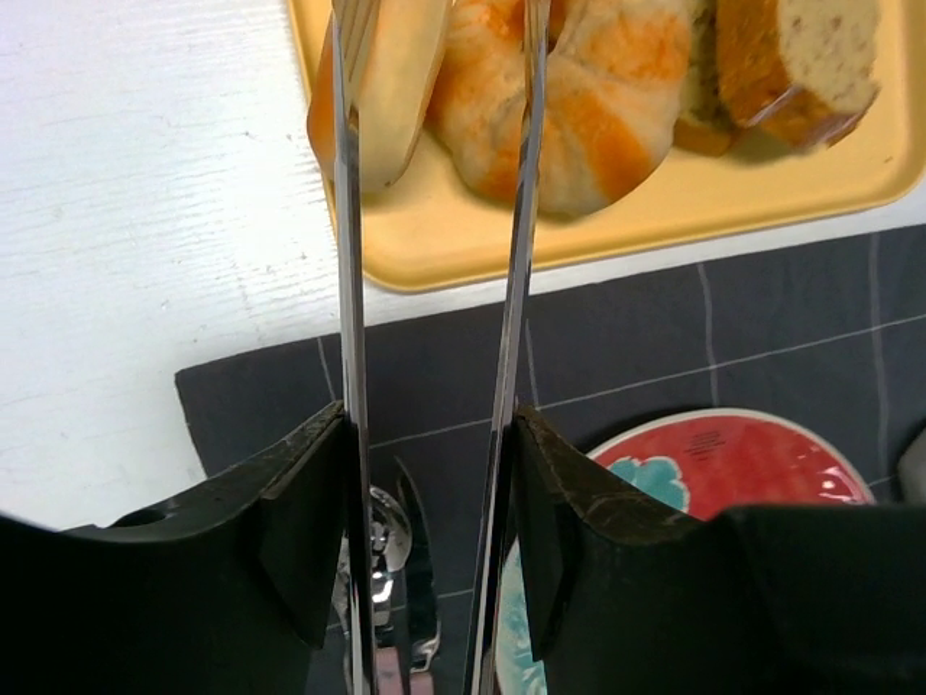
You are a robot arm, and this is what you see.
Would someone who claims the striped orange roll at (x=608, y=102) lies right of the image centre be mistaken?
no
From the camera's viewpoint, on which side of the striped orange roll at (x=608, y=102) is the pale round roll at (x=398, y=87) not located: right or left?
right
